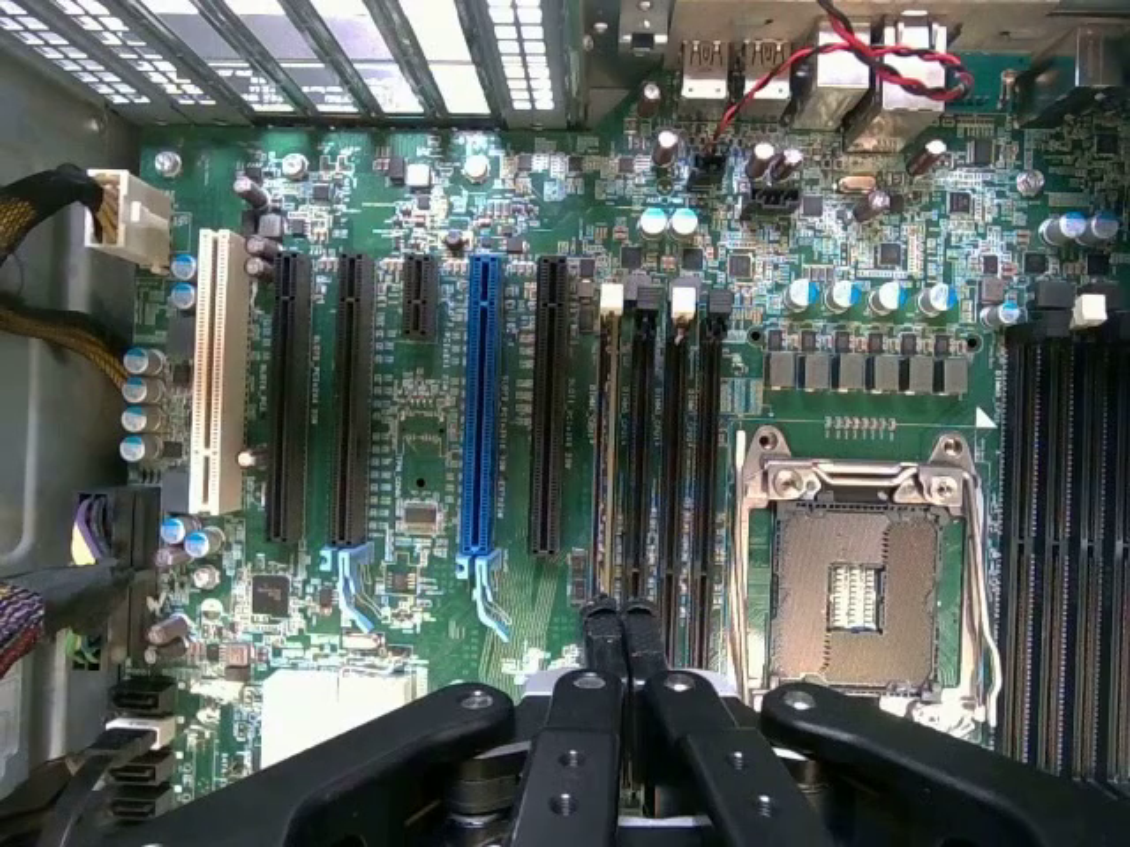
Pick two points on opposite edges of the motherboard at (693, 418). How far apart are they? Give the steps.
Real size ≈ 27.0 cm
Opposite edges: (136, 458), (1004, 397)
Apparent size = √((1004 − 136)² + (458 − 397)²) = 870 px
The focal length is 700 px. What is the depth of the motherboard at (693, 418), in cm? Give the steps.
Distance from the camera = focal length × real size / apparent size = 700 × 27.0 / 870 = 21.7 cm
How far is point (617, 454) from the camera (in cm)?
21.5
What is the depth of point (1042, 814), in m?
0.074
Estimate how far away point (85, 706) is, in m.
0.215
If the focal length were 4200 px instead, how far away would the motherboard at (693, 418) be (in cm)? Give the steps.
Distance from the camera = focal length × real size / apparent size = 4200 × 27.0 / 870 = 130.3 cm
